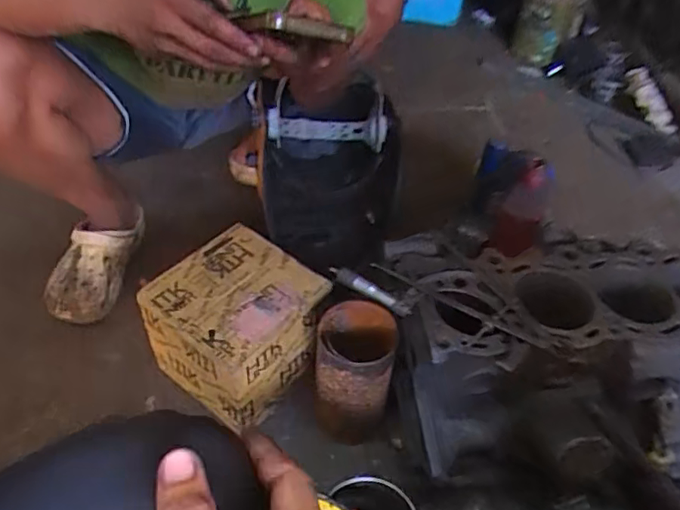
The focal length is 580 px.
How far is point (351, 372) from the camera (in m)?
0.713
